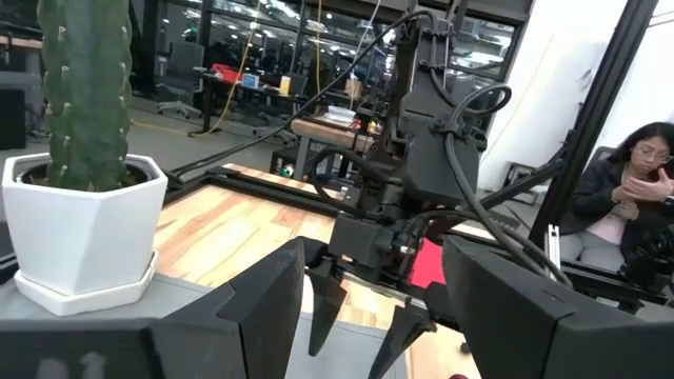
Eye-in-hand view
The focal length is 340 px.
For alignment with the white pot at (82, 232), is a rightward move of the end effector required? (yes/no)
no
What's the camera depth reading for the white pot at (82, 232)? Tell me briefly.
That's 31 cm.
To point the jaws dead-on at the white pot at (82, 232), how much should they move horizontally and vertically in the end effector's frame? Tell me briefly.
You'd move 25 cm to the left and 8 cm down.
